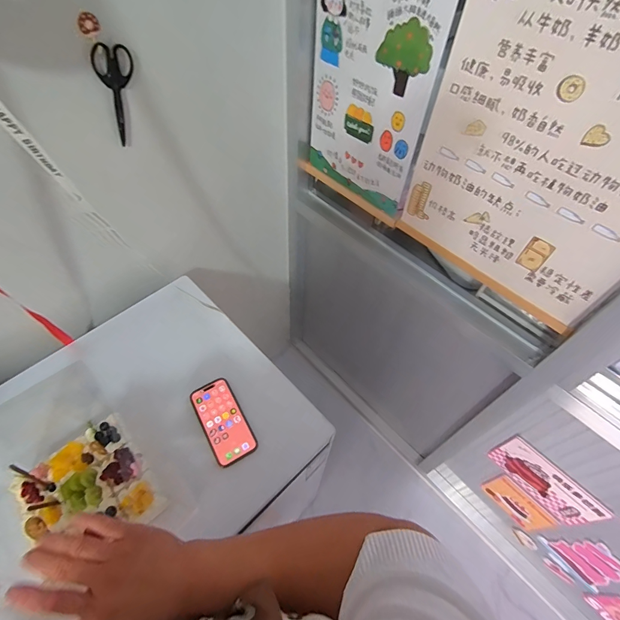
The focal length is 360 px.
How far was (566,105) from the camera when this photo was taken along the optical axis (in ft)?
1.616

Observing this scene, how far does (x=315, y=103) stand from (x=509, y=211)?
48.6 centimetres

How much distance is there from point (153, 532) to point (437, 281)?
0.930 metres

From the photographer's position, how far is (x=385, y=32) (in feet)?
1.999

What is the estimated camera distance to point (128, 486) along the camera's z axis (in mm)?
552

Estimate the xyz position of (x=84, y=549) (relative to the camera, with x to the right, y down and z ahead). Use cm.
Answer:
(-21.8, 23.0, 33.9)

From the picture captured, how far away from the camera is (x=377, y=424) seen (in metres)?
1.442

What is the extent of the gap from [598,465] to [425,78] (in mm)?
852

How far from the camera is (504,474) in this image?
103.3 cm

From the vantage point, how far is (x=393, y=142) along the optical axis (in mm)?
715

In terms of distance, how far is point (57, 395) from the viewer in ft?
2.069

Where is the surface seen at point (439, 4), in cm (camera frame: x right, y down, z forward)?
(19.3, -45.6, 53.2)

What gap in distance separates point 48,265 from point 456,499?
4.786 feet

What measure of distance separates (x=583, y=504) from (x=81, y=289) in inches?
49.58

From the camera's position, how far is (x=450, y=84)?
582 millimetres

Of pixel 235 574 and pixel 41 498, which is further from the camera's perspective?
pixel 41 498

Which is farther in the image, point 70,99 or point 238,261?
point 238,261

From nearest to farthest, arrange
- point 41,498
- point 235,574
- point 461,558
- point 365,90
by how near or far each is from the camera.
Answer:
point 235,574 → point 41,498 → point 365,90 → point 461,558

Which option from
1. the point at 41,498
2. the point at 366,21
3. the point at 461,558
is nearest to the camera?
the point at 41,498

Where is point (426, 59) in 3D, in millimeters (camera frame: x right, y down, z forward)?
(190, -412, 587)

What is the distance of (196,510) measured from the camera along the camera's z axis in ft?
1.964

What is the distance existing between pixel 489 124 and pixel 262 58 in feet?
1.472
